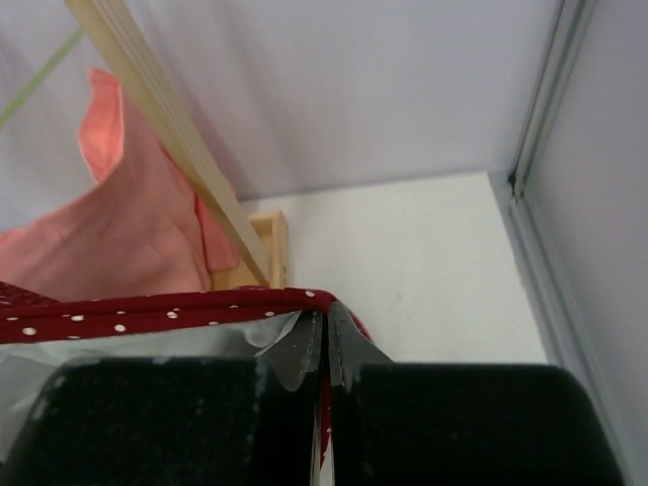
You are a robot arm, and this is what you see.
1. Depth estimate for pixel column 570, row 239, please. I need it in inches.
21.8 in
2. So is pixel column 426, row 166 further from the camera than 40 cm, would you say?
Yes
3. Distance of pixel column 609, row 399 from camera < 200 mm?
No
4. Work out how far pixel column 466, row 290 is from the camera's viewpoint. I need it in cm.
58.5 cm
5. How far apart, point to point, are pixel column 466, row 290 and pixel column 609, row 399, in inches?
8.4 in
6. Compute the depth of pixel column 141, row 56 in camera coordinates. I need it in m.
0.306 m
